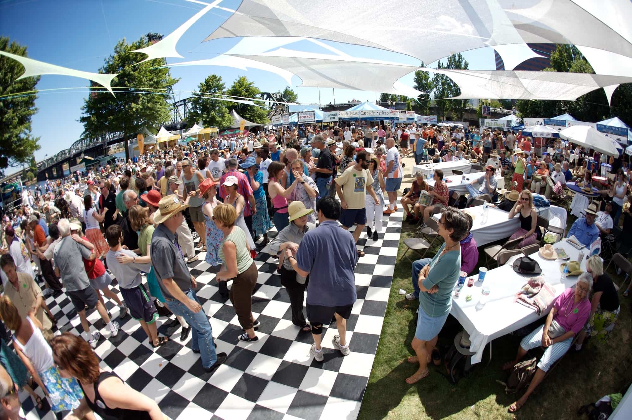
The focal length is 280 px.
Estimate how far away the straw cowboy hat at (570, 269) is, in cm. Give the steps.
Edges: (560, 271), (584, 271)
True size: about 25.4 cm
Size in pixels = 584 - 560 = 24 px
Depth = focal length * true size / size in pixels = 280 * 25.4 / 24 = 296.3 cm
